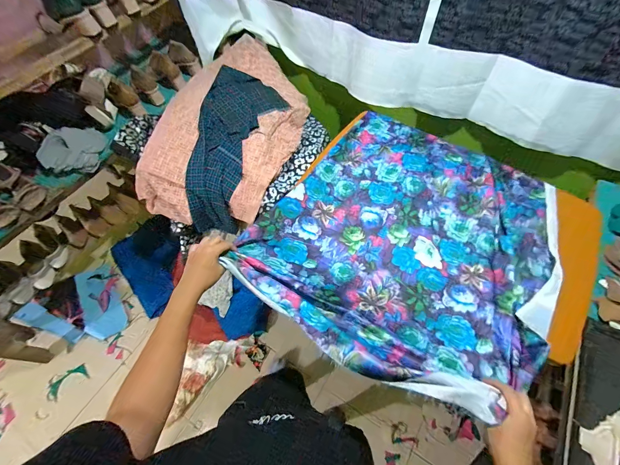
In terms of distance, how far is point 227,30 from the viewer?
120.1 centimetres

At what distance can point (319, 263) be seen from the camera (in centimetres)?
65.3

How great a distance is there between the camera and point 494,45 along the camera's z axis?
820 mm

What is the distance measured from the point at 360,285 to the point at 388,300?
7.0 centimetres

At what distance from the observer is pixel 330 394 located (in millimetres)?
1158

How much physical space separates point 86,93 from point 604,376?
5.677 ft

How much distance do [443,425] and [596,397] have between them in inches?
24.84

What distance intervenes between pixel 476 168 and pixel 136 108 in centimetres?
121.1

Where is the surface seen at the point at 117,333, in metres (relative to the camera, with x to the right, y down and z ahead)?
(-0.922, 0.487, 1.323)

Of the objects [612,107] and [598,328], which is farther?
[612,107]

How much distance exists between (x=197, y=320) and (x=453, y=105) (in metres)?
1.405

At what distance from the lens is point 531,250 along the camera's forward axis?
67.3 centimetres

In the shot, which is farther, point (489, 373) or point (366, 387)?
point (366, 387)

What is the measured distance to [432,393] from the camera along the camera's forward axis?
43.5 cm

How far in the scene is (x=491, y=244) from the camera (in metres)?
0.652

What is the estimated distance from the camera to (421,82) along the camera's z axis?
3.390ft

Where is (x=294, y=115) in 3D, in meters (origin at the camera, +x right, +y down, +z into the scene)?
(-0.060, -0.453, 1.059)

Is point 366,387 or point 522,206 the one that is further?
point 366,387

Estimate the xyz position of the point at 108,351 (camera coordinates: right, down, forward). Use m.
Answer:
(-0.962, 0.568, 1.320)

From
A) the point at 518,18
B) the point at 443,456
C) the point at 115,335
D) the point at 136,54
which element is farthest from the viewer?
the point at 115,335

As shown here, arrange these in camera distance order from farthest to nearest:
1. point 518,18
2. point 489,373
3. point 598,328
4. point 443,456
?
point 443,456 → point 518,18 → point 598,328 → point 489,373

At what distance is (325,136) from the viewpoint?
1116 mm

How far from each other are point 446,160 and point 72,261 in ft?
5.685
